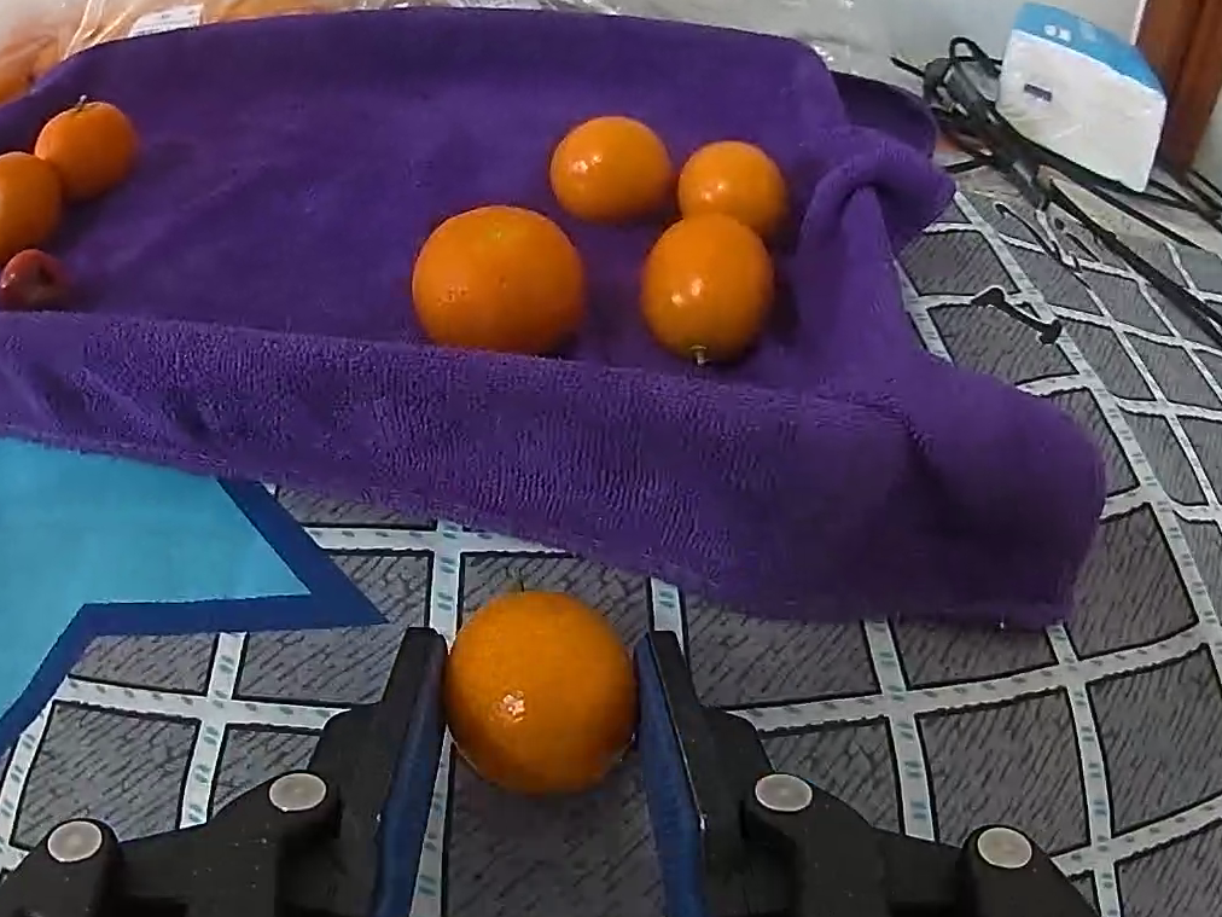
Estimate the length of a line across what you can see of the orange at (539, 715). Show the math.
Actual size ≈ 3.1 cm
Opposite edges: (539, 592), (539, 794)
Apparent size = 794 - 592 = 202 px
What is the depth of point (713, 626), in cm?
13.5
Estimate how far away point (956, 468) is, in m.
0.120
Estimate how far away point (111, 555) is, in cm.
14.5
